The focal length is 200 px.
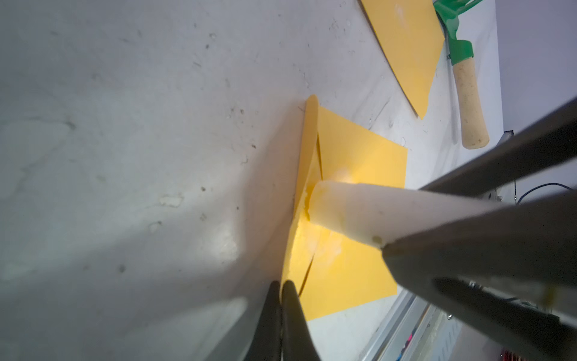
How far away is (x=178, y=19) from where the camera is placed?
73mm

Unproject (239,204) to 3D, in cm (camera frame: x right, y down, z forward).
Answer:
(-1.9, 1.1, 8.8)

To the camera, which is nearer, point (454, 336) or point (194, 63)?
point (194, 63)

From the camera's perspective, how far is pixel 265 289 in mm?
97

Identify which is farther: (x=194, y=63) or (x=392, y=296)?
(x=392, y=296)

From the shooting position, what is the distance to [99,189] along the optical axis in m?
0.062

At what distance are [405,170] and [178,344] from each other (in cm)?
18.3

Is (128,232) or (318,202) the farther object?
(318,202)

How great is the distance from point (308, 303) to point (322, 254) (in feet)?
0.084

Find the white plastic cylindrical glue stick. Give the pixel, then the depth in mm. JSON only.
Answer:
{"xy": [352, 212], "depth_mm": 87}

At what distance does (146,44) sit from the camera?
6.8cm

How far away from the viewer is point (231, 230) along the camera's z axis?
0.284ft

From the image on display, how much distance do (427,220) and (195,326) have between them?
0.092m

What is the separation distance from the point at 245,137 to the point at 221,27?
42mm

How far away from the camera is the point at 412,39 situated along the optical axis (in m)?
0.176

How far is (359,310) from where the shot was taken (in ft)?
0.456

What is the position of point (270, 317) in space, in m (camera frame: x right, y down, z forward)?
(-0.005, 0.046, 0.072)

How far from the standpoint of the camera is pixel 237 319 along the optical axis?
89 millimetres
